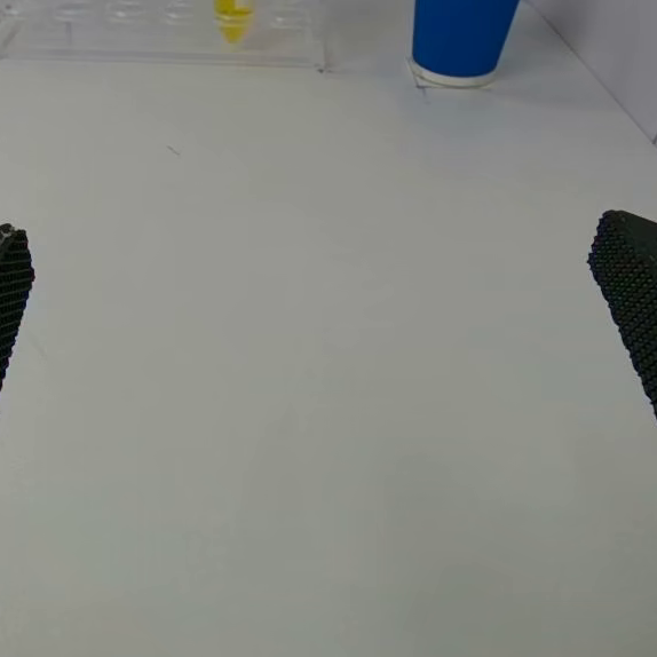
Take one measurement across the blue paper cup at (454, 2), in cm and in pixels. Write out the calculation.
Real span: about 6.5 cm
Opposite edges: (414, 0), (517, 6)
Apparent span = sqrt((517 - 414)^2 + (6 - 0)^2) = 103 px
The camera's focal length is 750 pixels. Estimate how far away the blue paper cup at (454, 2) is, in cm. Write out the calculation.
Distance from the camera = focal length * real span / apparent span = 750 * 6.5 / 103 = 47.3 cm
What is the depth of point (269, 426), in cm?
27.3
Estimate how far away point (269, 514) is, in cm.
24.4
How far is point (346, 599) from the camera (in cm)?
22.2
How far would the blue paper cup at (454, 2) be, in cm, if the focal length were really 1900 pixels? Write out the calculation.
Distance from the camera = focal length * real span / apparent span = 1900 * 6.5 / 103 = 119.9 cm
